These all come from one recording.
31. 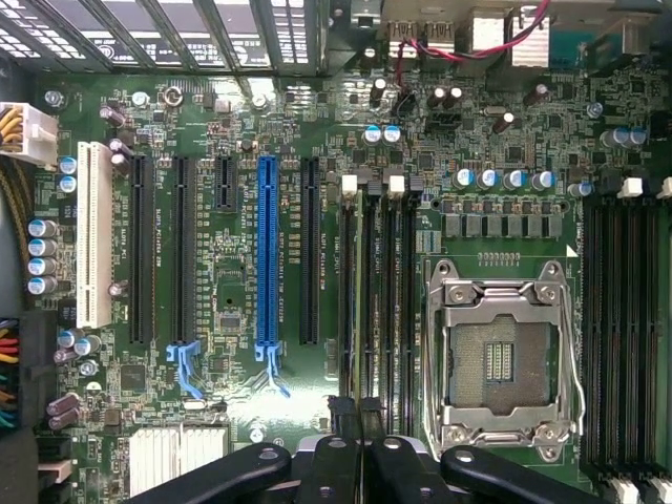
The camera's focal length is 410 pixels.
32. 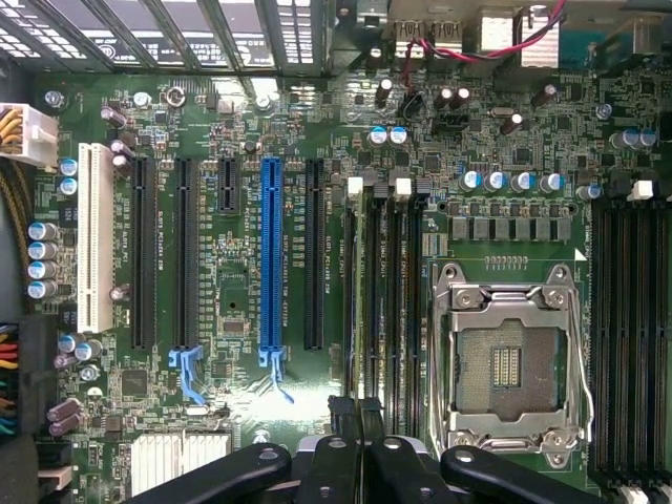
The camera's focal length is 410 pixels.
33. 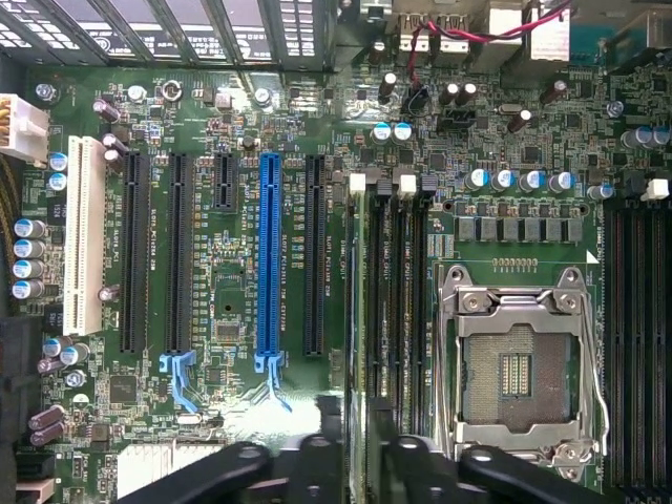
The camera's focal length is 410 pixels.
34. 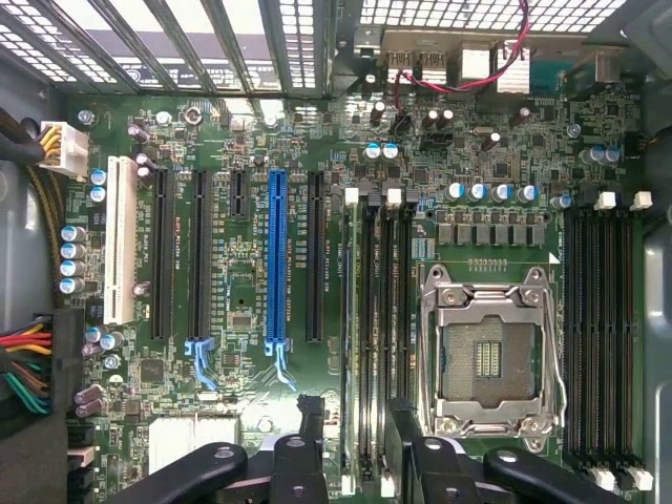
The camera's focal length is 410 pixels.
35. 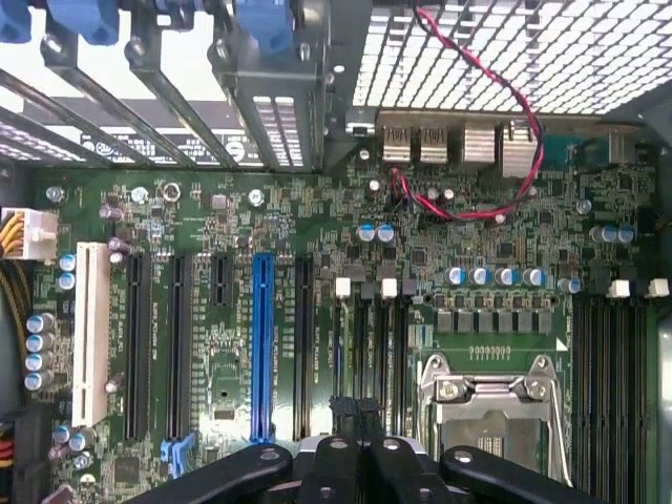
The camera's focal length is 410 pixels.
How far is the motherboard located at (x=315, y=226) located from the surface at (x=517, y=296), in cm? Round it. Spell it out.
eleven centimetres
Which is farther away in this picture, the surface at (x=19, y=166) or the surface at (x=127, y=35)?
the surface at (x=19, y=166)
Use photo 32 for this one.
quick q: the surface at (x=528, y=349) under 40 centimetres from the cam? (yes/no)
yes
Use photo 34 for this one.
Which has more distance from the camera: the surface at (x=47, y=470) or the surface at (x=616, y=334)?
the surface at (x=616, y=334)
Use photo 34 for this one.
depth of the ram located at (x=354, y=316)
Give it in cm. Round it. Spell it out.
twenty-two centimetres
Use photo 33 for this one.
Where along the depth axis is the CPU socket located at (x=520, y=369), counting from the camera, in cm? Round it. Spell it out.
nineteen centimetres
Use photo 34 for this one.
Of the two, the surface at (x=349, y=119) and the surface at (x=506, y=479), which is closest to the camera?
the surface at (x=506, y=479)
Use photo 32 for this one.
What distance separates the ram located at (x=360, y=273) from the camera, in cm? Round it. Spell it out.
twenty centimetres
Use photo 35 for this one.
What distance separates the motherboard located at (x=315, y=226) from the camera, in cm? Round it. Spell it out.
twenty-one centimetres
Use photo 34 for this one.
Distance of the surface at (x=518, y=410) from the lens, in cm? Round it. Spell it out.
twenty-two centimetres
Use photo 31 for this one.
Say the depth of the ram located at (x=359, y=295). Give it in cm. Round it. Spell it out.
twenty centimetres
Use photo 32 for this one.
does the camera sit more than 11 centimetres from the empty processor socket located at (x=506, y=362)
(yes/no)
yes
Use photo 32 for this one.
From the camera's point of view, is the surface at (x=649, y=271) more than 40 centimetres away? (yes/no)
no
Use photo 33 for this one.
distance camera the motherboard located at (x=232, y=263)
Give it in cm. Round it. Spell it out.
nineteen centimetres
